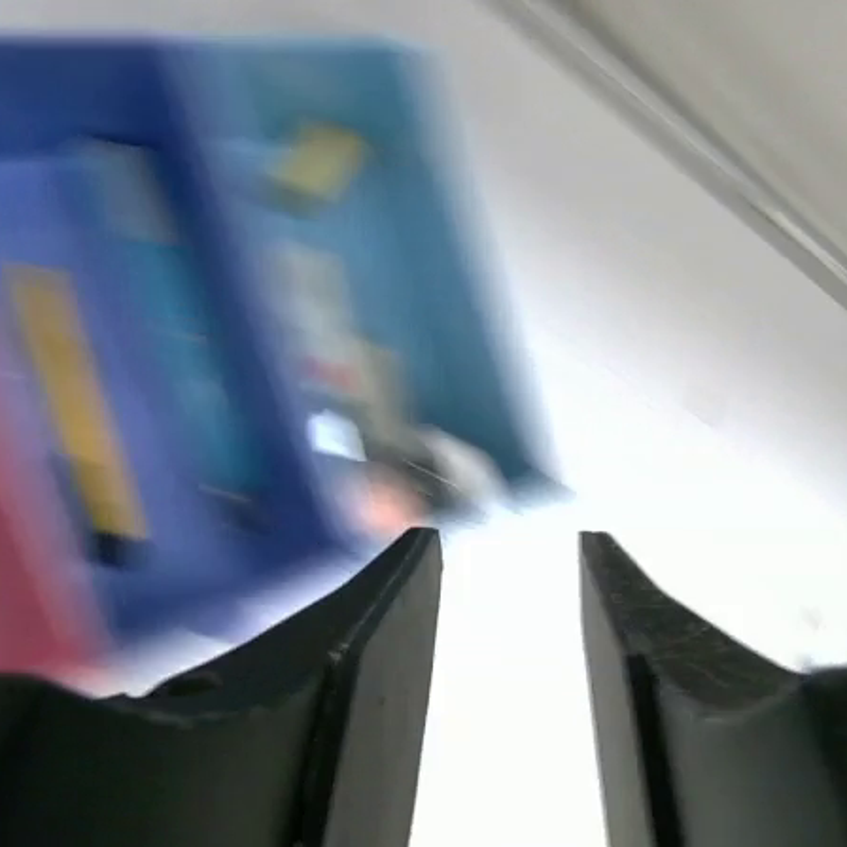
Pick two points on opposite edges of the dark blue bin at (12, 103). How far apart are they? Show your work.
Actual span ≈ 17.9 cm
Opposite edges: (40, 40), (218, 610)
Apparent span = √((218 − 40)² + (610 − 40)²) = 597 px
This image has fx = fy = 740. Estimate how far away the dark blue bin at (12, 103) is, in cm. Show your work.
Distance from the camera = focal length × actual span ÷ apparent span = 740 × 17.9 ÷ 597 = 22.2 cm
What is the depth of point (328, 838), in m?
0.070
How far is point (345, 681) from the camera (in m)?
0.077
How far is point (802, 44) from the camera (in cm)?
37.2
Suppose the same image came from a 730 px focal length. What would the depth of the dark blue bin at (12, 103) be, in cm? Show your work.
Distance from the camera = focal length × actual span ÷ apparent span = 730 × 17.9 ÷ 597 = 21.9 cm
